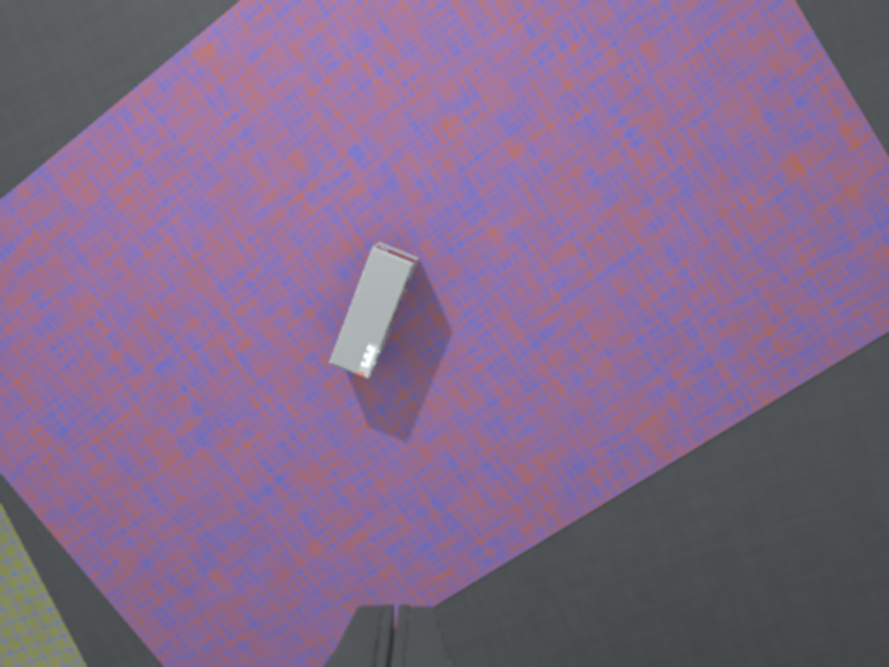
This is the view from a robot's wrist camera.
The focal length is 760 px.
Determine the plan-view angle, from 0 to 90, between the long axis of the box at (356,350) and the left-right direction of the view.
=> 68°
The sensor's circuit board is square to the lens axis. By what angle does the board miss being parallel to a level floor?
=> 13°
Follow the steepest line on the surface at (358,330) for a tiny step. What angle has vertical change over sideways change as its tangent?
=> 0°
